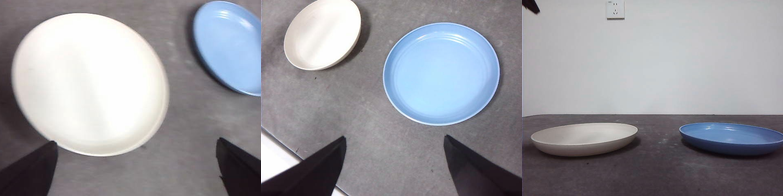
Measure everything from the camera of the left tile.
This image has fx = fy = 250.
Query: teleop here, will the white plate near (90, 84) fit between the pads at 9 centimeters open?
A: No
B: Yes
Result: A
